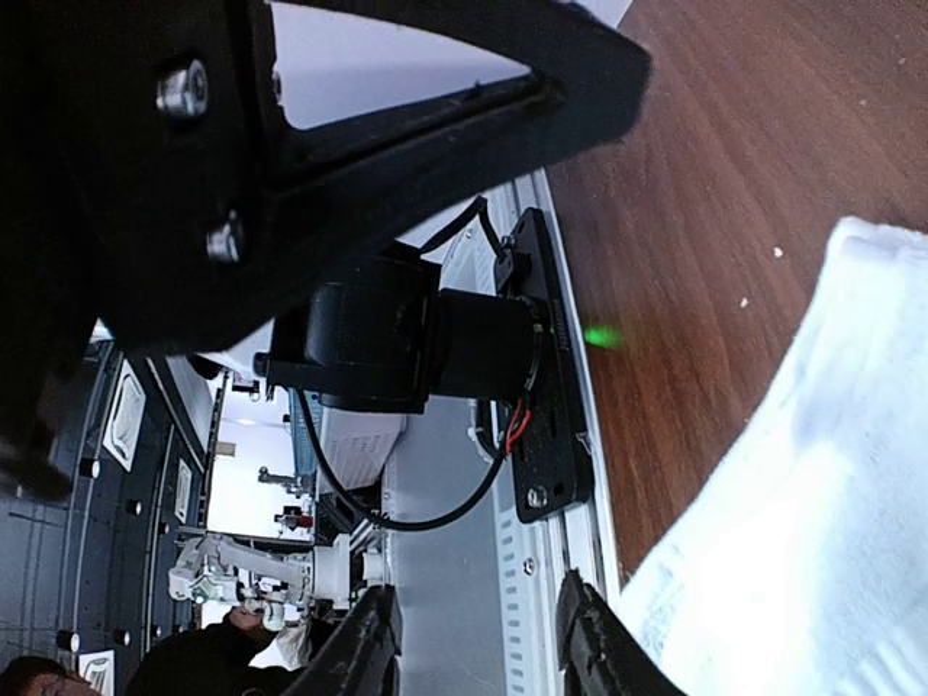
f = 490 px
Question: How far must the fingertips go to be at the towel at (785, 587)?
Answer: 9.2 cm.

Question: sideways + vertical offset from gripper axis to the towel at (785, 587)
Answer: Right: 8.9 cm; down: 2.1 cm.

